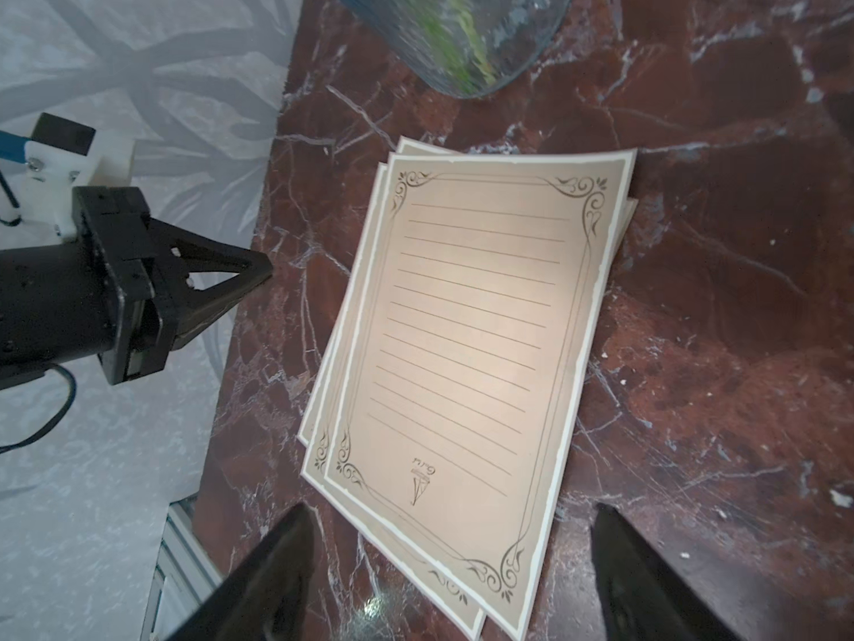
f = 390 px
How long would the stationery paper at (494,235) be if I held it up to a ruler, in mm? around 255 millimeters
